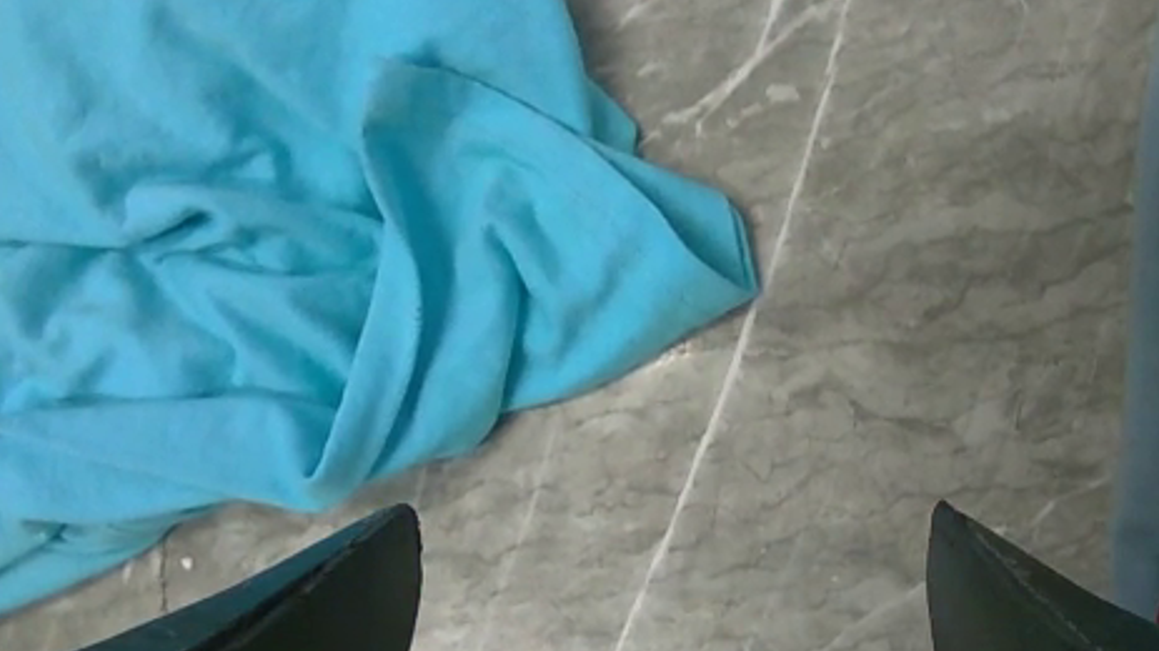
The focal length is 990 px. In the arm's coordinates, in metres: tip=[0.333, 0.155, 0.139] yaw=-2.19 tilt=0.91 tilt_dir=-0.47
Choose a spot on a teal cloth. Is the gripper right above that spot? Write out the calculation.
Teal cloth: at (269, 194)
Where the gripper would land: (777, 488)
Offset right in the picture ≈ -0.140 m
Offset up in the picture ≈ 0.083 m
Picture right, in the arm's axes = (cos(yaw), sin(yaw)) = (cos(-2.19), sin(-2.19)) = (-0.580, -0.814)
Picture up, in the arm's axes = (-sin(yaw), cos(yaw)) = (0.814, -0.580)
Move = offset right * picture right + offset up * picture up = -0.140 * (-0.580, -0.814) + 0.083 * (0.814, -0.580) = (0.149, 0.066) m
Target = tip + move = (0.333, 0.155) + (0.149, 0.066) = (0.482, 0.221) m
Length of the move = sqrt(0.149^2 + 0.066^2) = 0.163 m
Lined up (within 0.02 m)? 0.163 >= 0.02, so no
